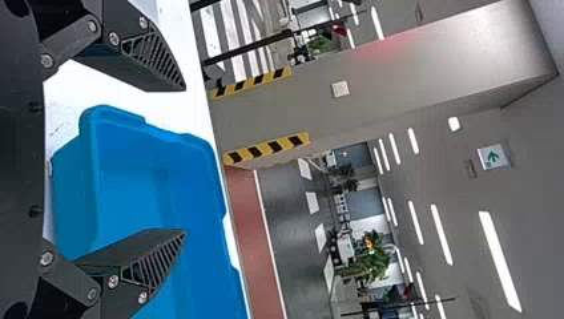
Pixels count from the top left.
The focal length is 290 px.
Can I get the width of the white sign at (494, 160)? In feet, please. 0.8ft
